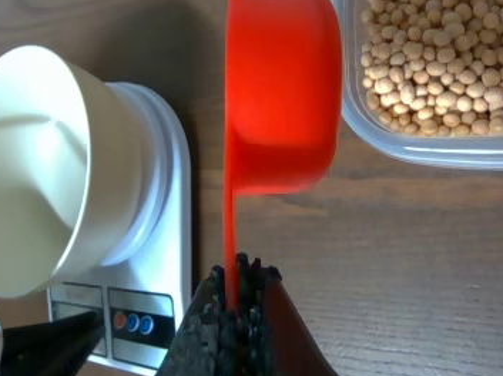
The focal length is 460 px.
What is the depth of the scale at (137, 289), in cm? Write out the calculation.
Physical span ≈ 20.4 cm
Edges: (99, 362), (172, 111)
Apparent span = sqrt((172 - 99)^2 + (362 - 111)^2) = 261 px
Distance = focal length * physical span / apparent span = 460 * 20.4 / 261 = 36.0 cm
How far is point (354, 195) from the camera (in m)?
0.276
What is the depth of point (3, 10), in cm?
54.0
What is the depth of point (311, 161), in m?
0.103
